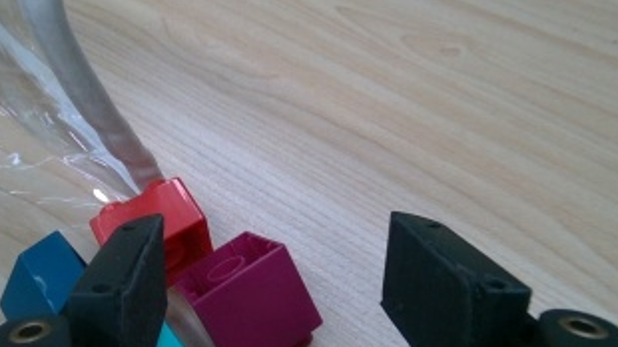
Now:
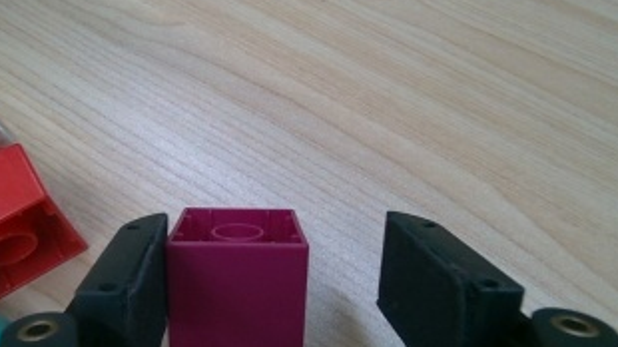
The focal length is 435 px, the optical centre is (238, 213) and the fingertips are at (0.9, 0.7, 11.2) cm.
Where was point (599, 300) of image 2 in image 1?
out of view
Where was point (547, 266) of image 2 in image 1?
[607, 287]
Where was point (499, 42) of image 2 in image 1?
[556, 94]
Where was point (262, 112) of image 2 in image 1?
[351, 152]
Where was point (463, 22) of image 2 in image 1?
[523, 76]
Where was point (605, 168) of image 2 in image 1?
out of view
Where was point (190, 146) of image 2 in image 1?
[293, 180]
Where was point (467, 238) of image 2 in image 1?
[534, 262]
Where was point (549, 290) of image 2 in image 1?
[608, 307]
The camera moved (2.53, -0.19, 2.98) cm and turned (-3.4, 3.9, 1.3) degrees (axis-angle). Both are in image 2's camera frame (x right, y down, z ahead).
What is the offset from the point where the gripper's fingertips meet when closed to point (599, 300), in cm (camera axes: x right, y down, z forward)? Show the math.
Same point in image 1: out of view, so can't triangulate
Depth by eye: about 11.9 cm
Right of the camera = (x - centre x) * depth / focal length = (599 - 238) * 11.9 / 435 = 9.9 cm
Down from the camera = (y - centre y) * depth / focal length = (300 - 213) * 11.9 / 435 = 2.4 cm
From the fingertips = (right, down, depth) - fingertips = (9.9, 2.4, 11.9) - (0.9, 0.7, 11.2) = (9.0, 1.7, 0.7) cm
Would closing now pinch that exact spot? no
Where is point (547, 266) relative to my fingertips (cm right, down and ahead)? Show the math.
Same point in image 1: (607, 287)
Lens distortion: small
Without the rotation = (607, 287) rotated by (3.4, -3.9, -1.3) degrees = (558, 250)
Parallax in y = 250 - 266 = -16 px
Pixels from centre = 250 - 213 = 37 px
Depth = (focal length * move down - pixels from centre * move ahead) / parallax = (435 * (-0.19) - 37 * 2.98) / (-16) = (-82.65 - 110.26) / (-16) = -192.91 / (-16) = 12.1 cm
Right of the camera = (x - centre x) * depth / focal length = (547 - 238) * 12.1 / 435 = 8.6 cm
Down from the camera = (y - centre y) * depth / focal length = (266 - 213) * 12.1 / 435 = 1.5 cm
From the fingertips = (right, down, depth) - fingertips = (8.6, 1.5, 12.1) - (0.9, 0.7, 11.2) = (7.7, 0.8, 0.9) cm
Would closing now pinch that exact spot? no
